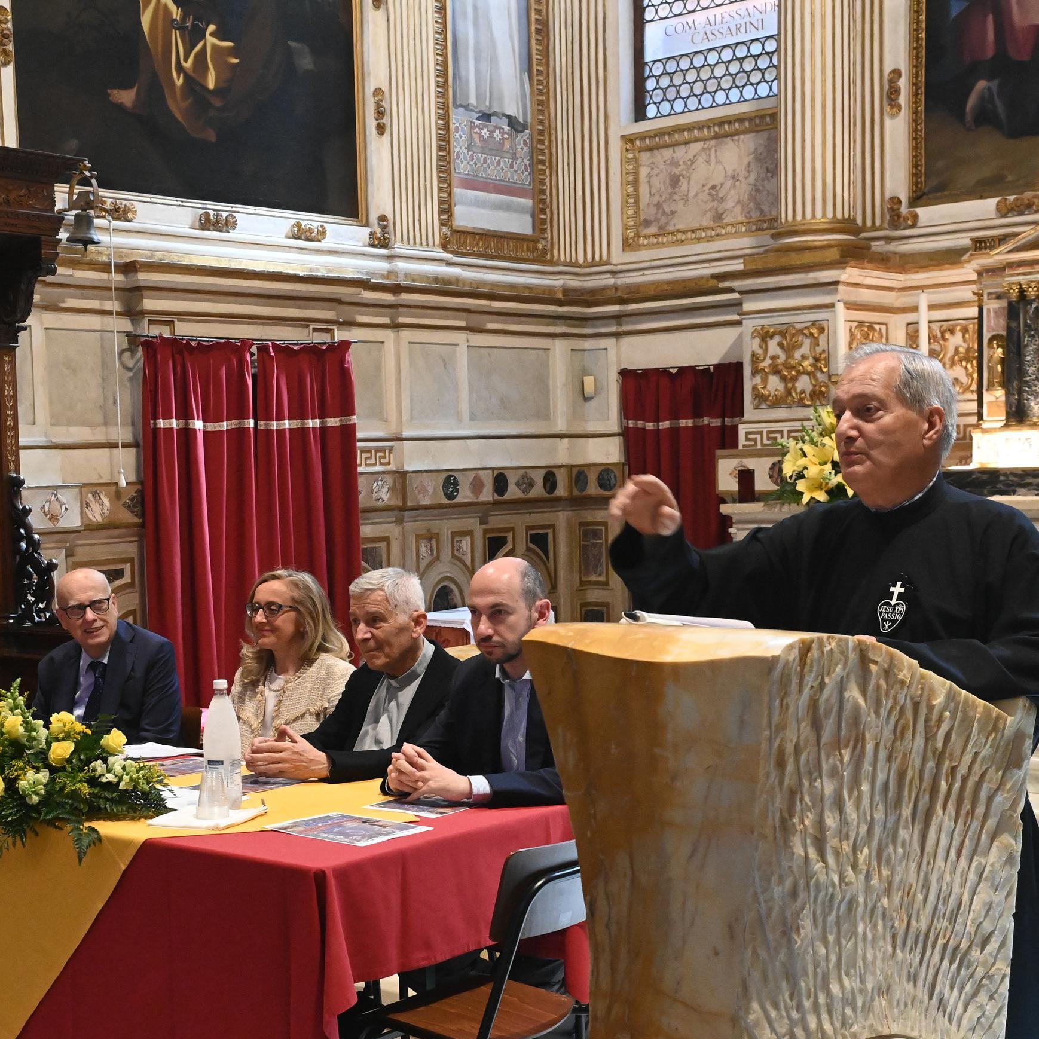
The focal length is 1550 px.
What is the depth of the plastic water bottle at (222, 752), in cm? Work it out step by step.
Endpoints: (221, 679), (230, 810)
True span ~ 30.9 cm
Span in the image = sqrt((230 - 221)**2 + (810 - 679)**2) = 131 px
Distance from the camera = focal length * true span / span in the image = 1550 * 30.9 / 131 = 365.6 cm
